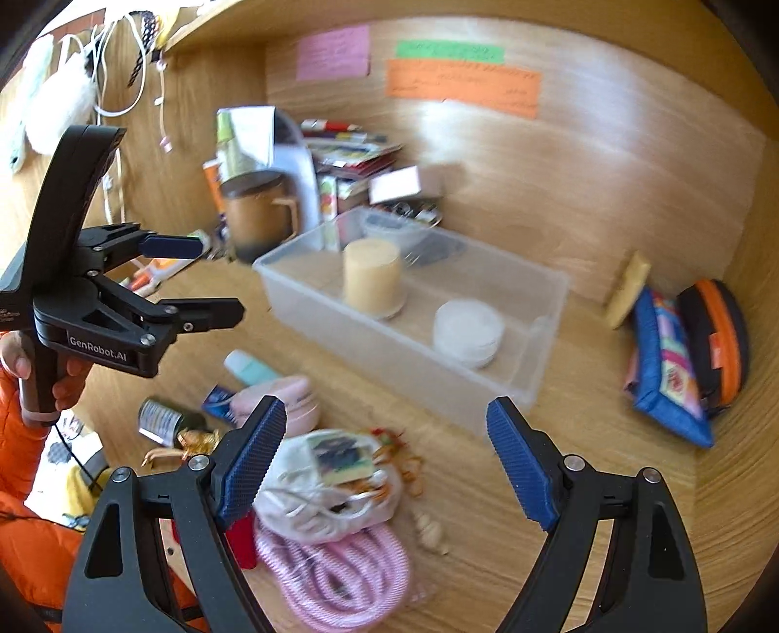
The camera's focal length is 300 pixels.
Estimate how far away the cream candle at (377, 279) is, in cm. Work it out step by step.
Actual size ~ 5.7 cm
Edge pixels: (343, 279), (403, 279)
Apparent size = 403 - 343 = 60 px
Distance from the camera = focal length * actual size / apparent size = 300 * 5.7 / 60 = 28.5 cm
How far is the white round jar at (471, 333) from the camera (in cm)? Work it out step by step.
Actual size ~ 6.3 cm
Edge pixels: (435, 316), (499, 347)
Apparent size = sqrt((499 - 435)**2 + (347 - 316)**2) = 71 px
Distance from the camera = focal length * actual size / apparent size = 300 * 6.3 / 71 = 26.6 cm
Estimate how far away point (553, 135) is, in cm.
26.2
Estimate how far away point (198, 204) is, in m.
0.417
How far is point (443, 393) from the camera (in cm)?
20.2
